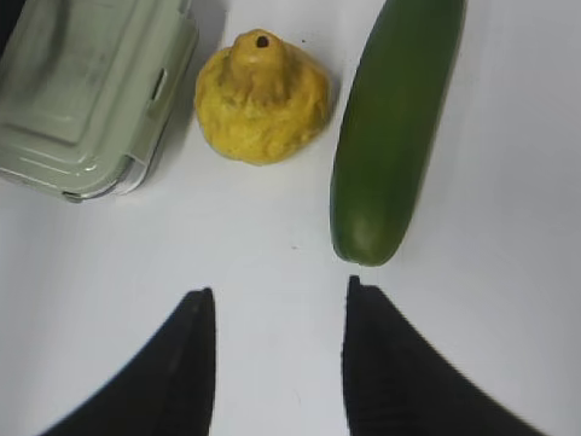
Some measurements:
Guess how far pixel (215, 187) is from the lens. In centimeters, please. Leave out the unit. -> 36.3
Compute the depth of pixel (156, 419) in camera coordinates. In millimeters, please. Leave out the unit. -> 74
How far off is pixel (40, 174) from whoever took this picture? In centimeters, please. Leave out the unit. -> 32.3
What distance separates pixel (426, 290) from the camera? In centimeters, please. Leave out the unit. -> 31.9
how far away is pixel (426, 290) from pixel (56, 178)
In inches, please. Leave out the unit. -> 8.2
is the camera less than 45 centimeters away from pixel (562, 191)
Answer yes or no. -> yes
